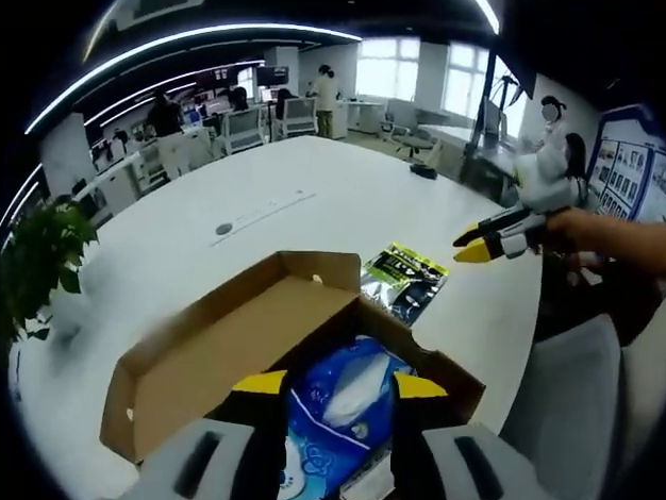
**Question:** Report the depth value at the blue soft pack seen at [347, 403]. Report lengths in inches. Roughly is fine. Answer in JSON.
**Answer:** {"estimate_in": 6}

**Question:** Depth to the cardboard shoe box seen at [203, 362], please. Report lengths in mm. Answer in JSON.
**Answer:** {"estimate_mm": 187}

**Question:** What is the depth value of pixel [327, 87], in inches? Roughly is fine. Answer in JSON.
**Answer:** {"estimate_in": 104}

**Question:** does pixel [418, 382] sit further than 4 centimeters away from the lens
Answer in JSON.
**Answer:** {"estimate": true}

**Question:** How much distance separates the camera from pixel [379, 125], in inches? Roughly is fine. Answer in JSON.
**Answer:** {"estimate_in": 151}

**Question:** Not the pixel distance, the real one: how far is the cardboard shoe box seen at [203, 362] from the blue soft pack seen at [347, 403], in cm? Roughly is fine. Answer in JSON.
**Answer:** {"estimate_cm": 15}

